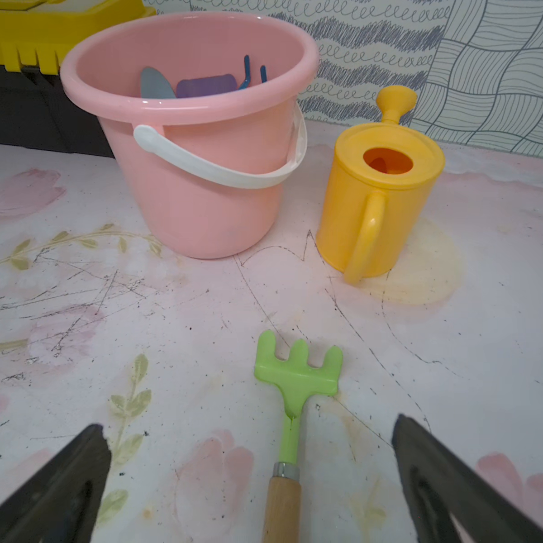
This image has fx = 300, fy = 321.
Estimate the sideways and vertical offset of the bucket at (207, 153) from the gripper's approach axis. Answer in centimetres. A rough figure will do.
The alignment correction needed for the bucket at (207, 153) in the gripper's own frame is 3 cm left and 6 cm up.
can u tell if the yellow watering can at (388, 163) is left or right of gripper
Right, judging by the image.
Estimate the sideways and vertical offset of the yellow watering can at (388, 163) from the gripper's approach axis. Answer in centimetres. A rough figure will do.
The gripper should go 13 cm right and 4 cm up.
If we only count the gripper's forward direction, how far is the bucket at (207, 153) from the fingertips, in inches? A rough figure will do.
7 in.
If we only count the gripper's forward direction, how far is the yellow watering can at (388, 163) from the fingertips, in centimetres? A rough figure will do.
I'd say 23 cm.
